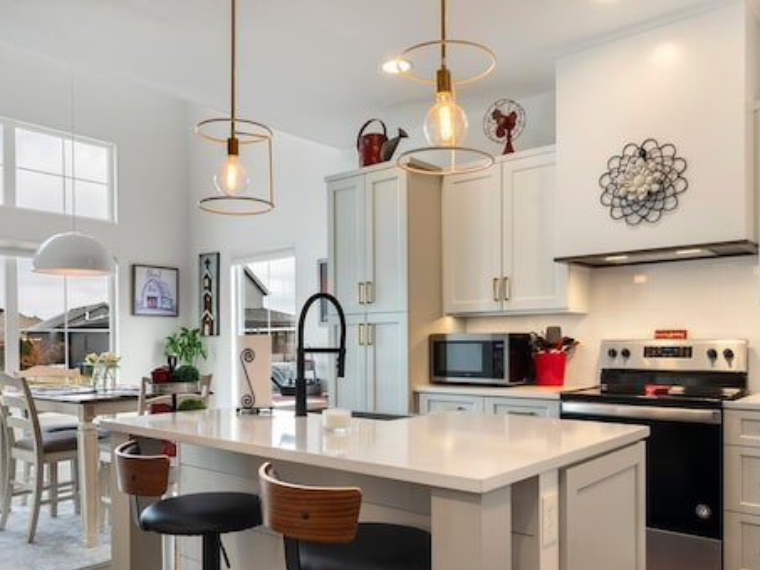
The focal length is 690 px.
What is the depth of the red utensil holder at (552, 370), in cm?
407.8
